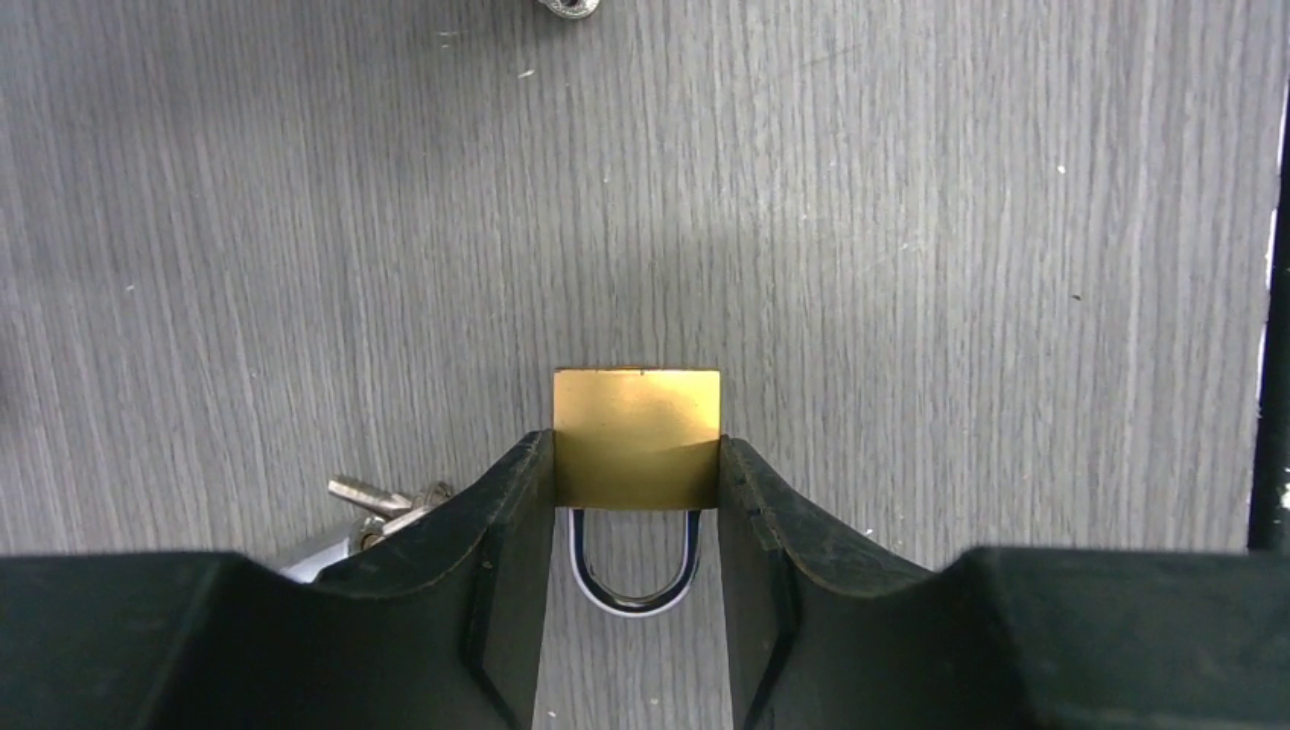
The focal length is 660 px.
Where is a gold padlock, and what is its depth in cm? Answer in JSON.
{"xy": [636, 408], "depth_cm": 14.2}
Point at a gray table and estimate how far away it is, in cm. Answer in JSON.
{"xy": [991, 228], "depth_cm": 15.7}
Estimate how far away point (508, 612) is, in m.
0.088
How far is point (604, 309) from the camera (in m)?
0.170
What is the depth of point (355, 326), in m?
0.178
